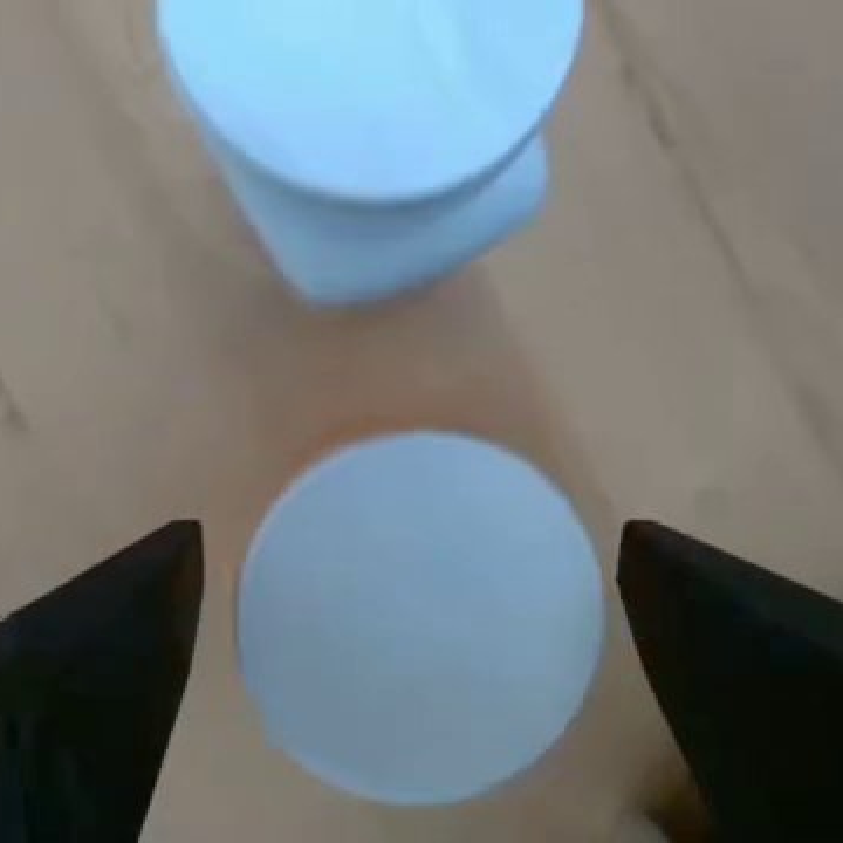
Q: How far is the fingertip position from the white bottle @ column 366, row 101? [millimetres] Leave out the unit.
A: 65
